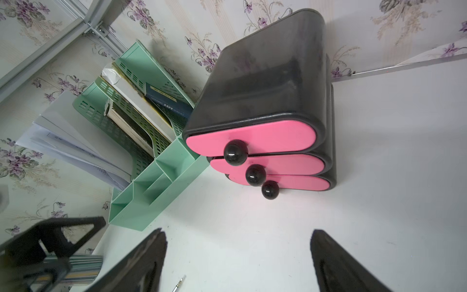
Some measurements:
what depth is the black knob at x=236, y=150 at
Answer: approximately 19.5 cm
